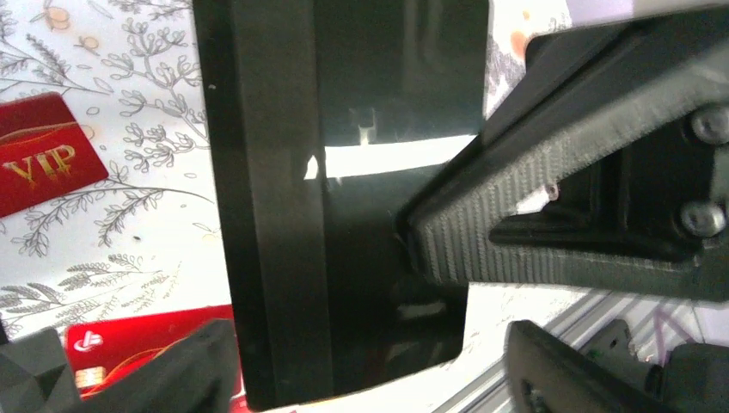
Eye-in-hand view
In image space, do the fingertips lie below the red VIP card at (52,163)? yes
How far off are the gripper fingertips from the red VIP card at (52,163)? 8.1 in
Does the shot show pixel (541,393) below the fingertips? yes
